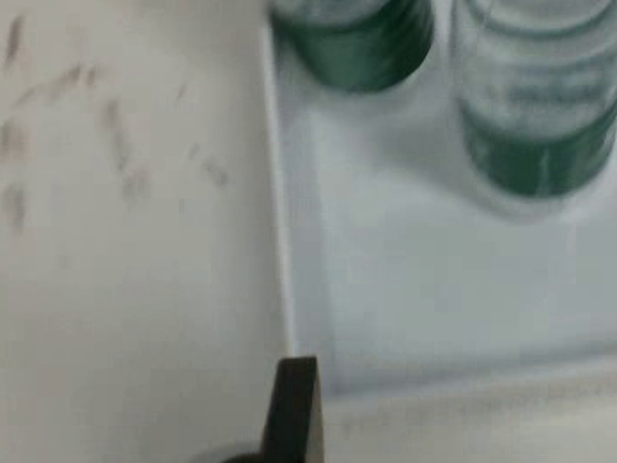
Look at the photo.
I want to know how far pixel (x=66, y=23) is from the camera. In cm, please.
52.8 cm.

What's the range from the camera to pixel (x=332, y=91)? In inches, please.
17.6 in.

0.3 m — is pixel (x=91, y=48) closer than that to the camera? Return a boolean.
False

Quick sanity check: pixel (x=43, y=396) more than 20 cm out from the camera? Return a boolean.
True

